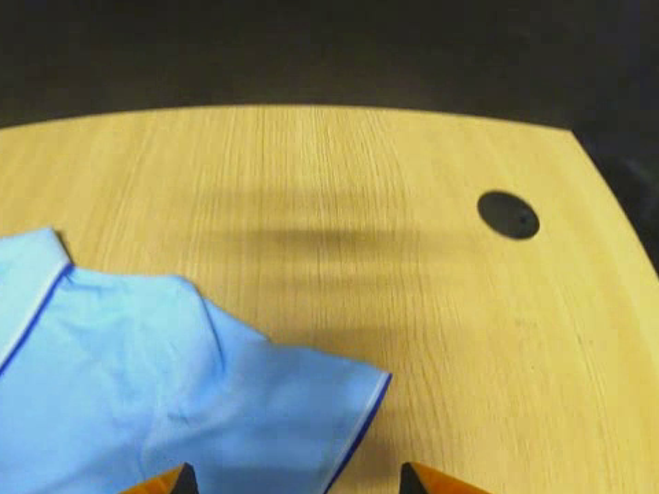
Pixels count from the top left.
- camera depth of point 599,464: 198 mm
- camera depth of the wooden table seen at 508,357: 244 mm
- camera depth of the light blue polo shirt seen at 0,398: 183 mm
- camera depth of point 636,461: 197 mm
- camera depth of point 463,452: 203 mm
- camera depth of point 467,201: 333 mm
